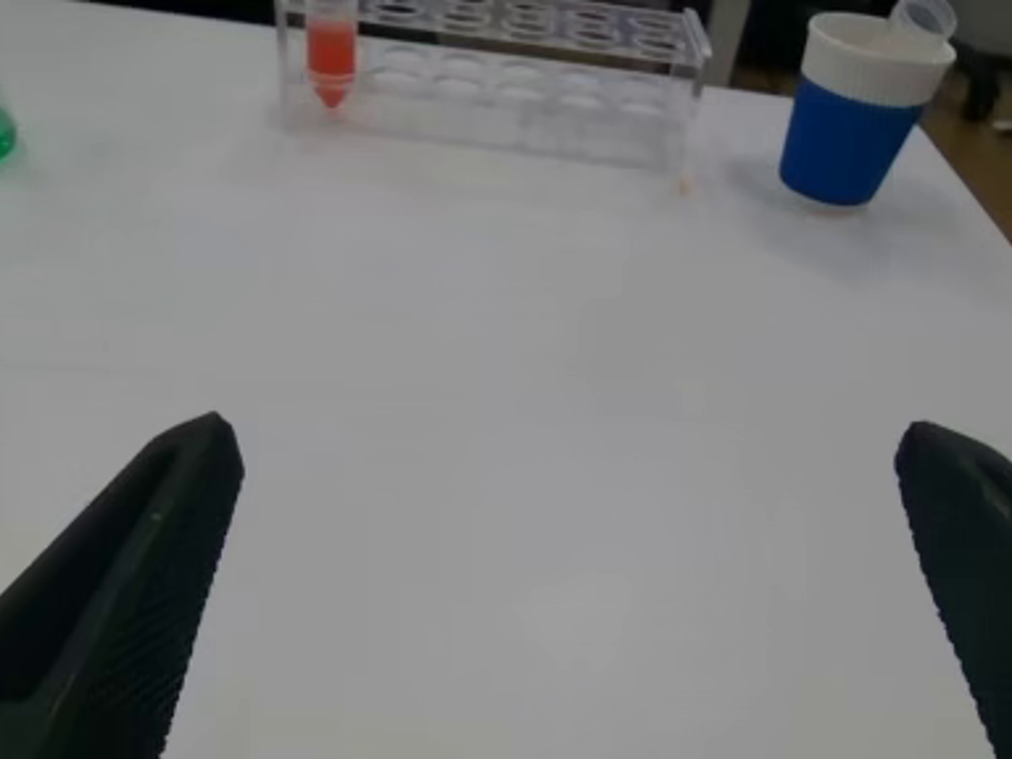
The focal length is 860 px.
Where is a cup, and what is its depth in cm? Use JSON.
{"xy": [876, 67], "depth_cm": 43.8}
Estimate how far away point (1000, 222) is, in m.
2.254
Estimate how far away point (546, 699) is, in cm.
25.4
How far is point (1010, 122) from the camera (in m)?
2.761
